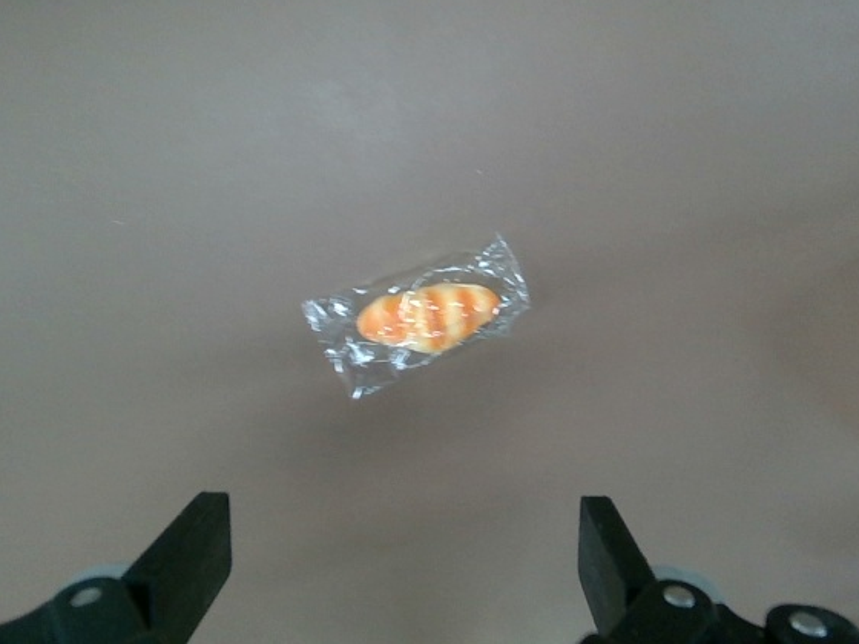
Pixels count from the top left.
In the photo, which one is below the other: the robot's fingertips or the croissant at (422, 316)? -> The robot's fingertips
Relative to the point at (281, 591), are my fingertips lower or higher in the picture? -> Higher
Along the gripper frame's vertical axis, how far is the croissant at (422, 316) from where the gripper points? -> 0.042 m down
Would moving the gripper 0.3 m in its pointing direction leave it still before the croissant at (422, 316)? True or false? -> True
